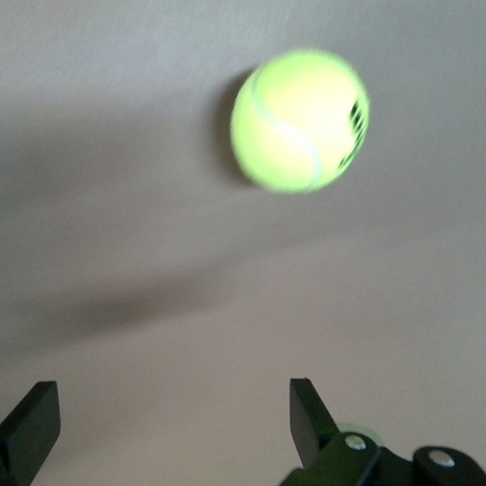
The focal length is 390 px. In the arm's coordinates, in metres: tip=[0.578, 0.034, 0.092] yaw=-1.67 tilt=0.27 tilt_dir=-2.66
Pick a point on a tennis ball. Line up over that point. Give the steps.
Tennis ball: pixel (301, 122)
Where the gripper would land: (159, 286)
Error right in the image ≈ 0.064 m
Error up in the image ≈ 0.103 m
Image right, in the arm's axes = (cos(yaw), sin(yaw)) = (cos(-1.67), sin(-1.67)) = (-0.099, -0.995)
Image up, in the arm's axes = (-sin(yaw), cos(yaw)) = (0.995, -0.099)
Move = error right × image right + error up × image up = 0.064 × (-0.099, -0.995) + 0.103 × (0.995, -0.099) = (0.096, -0.074) m
Target = tip + move = (0.578, 0.034) + (0.096, -0.074) = (0.674, -0.040) m
Distance to move = √(0.096² + (-0.074)²) = 0.121 m
Lined up already (within 0.02 m)? 0.121 ≥ 0.02, so no
